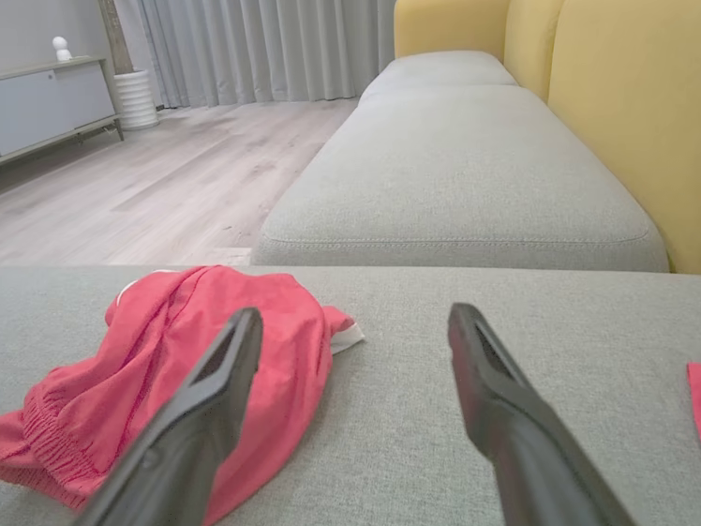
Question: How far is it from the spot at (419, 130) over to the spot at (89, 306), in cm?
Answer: 71.4cm.

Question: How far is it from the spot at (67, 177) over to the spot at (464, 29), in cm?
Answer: 219.1cm.

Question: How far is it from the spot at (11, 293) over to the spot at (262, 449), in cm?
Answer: 39.9cm.

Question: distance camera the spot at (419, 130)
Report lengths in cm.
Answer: 94.5cm.

